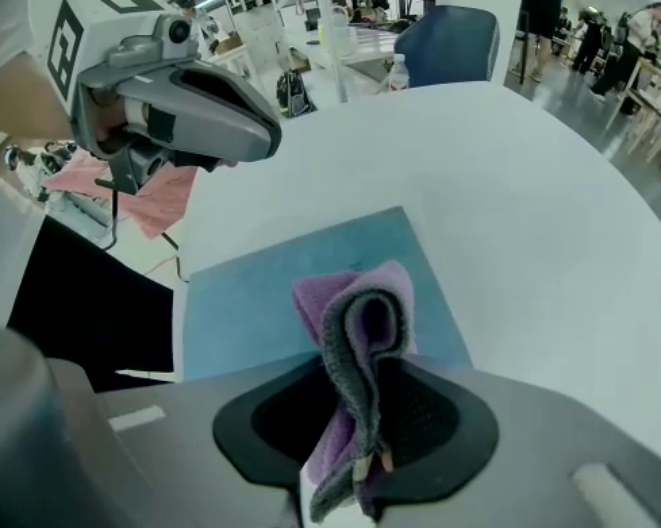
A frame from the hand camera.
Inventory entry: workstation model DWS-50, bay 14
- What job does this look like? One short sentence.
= Someone seems to be handling or folding a small purple and grey cloth with a pair of grippers.
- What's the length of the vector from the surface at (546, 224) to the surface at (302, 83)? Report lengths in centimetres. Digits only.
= 220.3
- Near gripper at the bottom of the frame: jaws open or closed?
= Closed on the item
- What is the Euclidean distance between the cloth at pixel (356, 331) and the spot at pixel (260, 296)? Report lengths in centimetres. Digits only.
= 10.0
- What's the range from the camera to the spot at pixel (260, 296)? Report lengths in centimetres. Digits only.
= 16.4
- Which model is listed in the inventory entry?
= DWS-50
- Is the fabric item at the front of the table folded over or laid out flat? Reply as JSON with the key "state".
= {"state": "folded over"}
